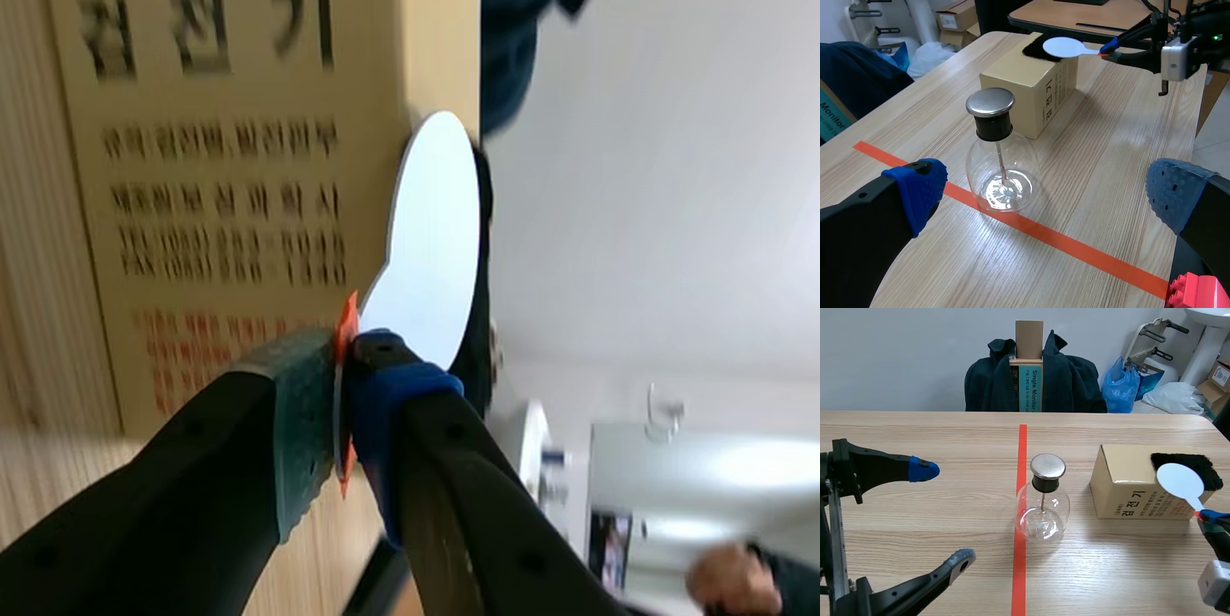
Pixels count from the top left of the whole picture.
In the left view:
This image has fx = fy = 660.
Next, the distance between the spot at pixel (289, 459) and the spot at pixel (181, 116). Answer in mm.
116 millimetres.
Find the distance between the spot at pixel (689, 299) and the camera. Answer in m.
1.911 metres.
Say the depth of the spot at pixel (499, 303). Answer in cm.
214.0 centimetres.
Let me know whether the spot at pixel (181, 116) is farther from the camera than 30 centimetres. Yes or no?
No.
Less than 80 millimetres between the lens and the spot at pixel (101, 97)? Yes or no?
No.
